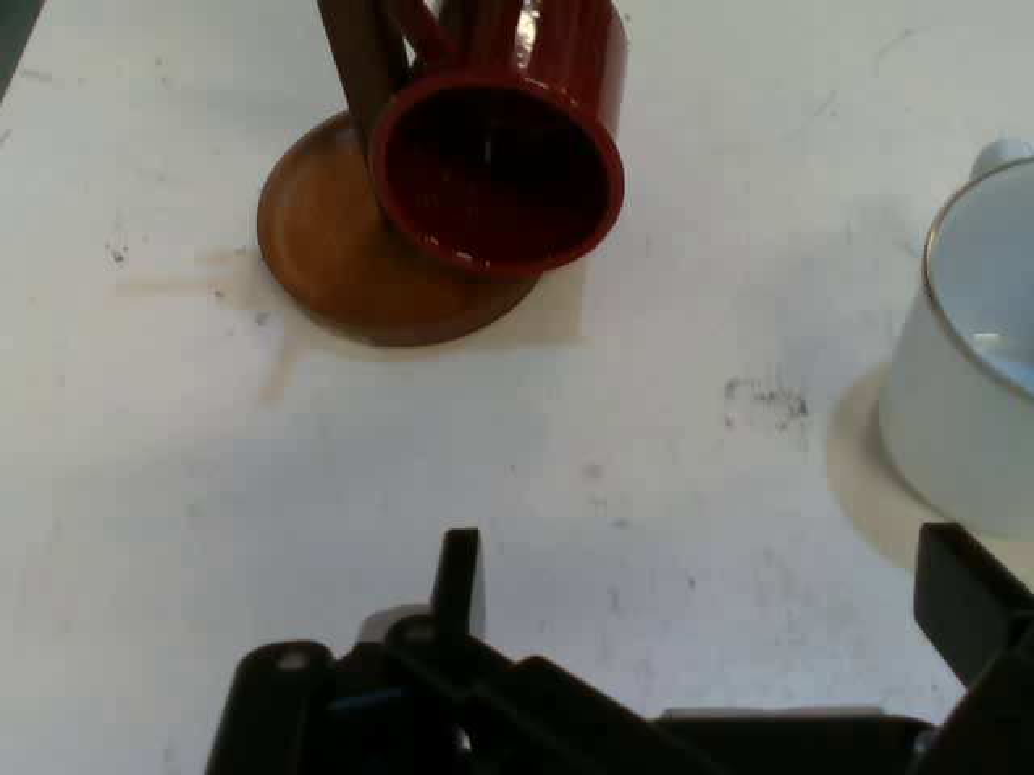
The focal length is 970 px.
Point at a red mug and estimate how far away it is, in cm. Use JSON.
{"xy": [496, 170], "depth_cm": 44.4}
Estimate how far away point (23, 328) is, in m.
0.479
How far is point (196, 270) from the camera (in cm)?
48.9
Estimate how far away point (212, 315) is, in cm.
47.2
